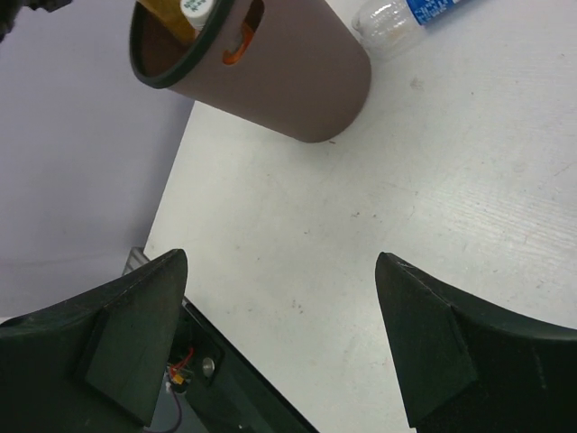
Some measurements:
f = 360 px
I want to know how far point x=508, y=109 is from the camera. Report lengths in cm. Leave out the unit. 35.8
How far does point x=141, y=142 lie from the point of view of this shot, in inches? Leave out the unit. 29.9
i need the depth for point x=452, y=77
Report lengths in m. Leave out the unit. 0.401
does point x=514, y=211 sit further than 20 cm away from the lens yes
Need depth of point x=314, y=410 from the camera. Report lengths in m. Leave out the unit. 0.448
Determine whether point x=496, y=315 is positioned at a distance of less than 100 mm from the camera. yes
